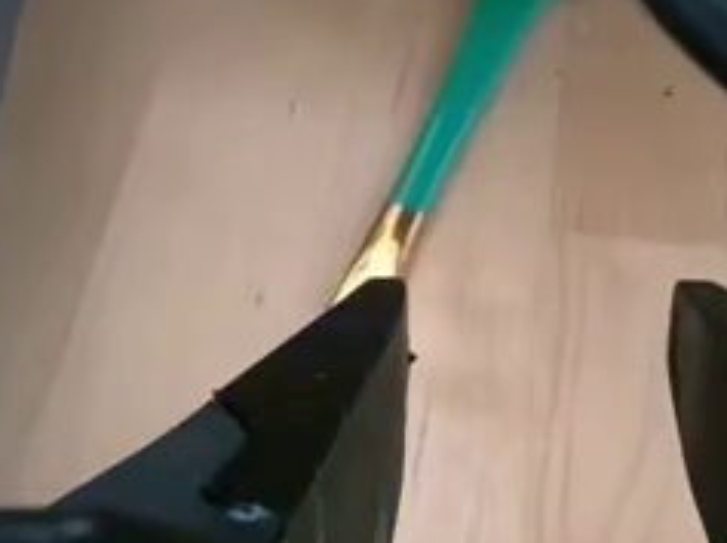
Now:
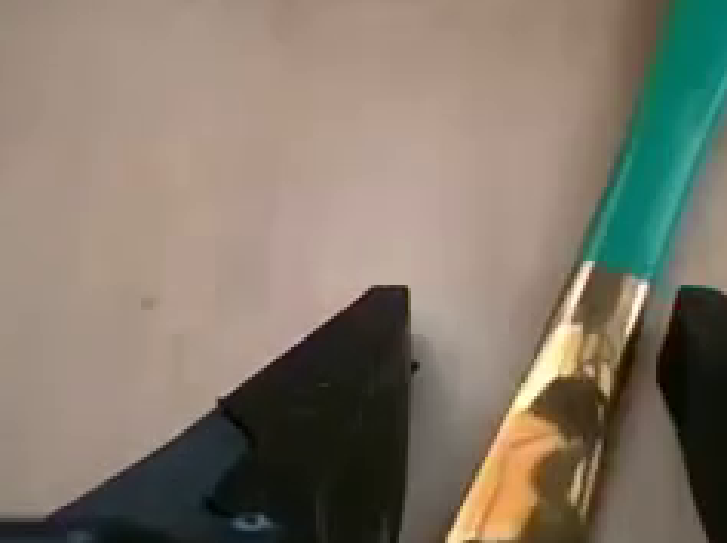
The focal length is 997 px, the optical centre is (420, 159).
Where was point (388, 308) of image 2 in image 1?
on the gripper
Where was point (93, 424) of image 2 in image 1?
[225, 363]
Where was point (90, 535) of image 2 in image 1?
on the gripper
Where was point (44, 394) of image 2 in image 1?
[196, 343]
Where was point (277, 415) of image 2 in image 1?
on the gripper
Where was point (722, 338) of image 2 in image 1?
on the gripper
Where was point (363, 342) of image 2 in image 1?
on the gripper
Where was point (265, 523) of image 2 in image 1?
on the gripper
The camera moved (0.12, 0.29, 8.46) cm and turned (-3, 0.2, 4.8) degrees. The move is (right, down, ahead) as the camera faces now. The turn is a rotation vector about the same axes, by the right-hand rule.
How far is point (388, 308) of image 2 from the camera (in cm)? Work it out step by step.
In image 1: it moves with the camera, so can't triangulate
Depth by eye ≈ 9.8 cm
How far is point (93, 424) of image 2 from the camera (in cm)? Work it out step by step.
In image 1: (225, 363)
Lens distortion: small
Without the rotation = (225, 363) rotated by (3, -0.2, -4.8) degrees = (239, 325)
Shift in x = 239 − 93 = 146 px
Pixels from centre = 239 − 420 = -181 px
Depth = (focal length × move right − pixels from centre × move ahead) ÷ shift = (997 × 0.12 − (-181) × 8.46) ÷ 146 = (119.64 − (-1531.26)) ÷ 146 = 1650.9 ÷ 146 = 11.3 cm
